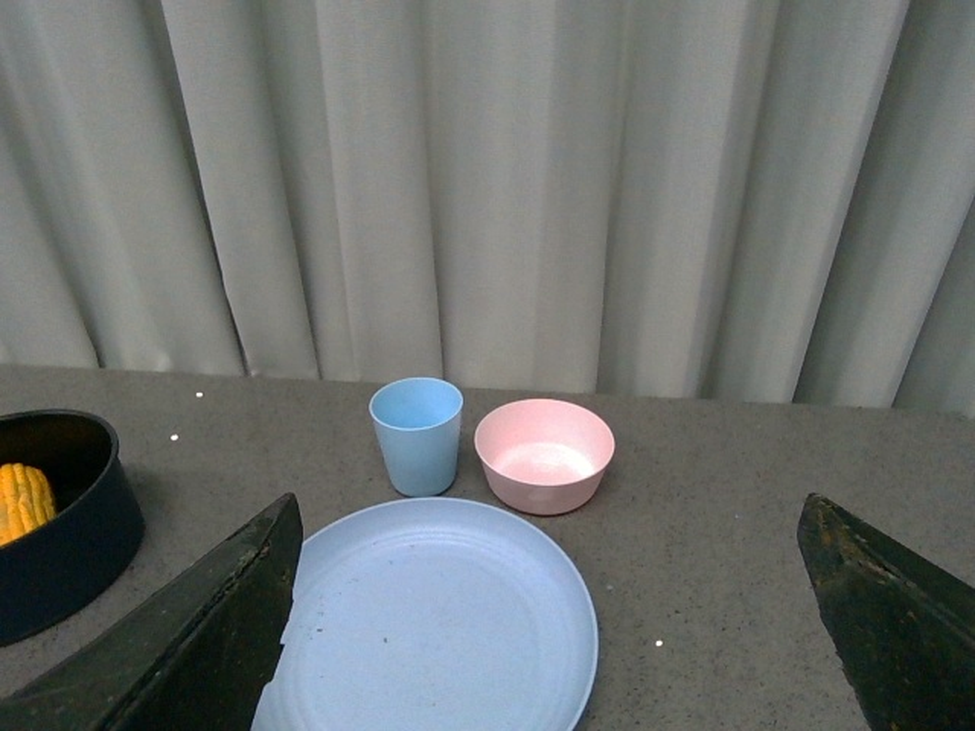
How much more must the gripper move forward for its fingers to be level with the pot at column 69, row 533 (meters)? 0.222 m
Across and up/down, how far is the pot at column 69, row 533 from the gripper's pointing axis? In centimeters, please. left by 29.4 cm, down by 23.0 cm
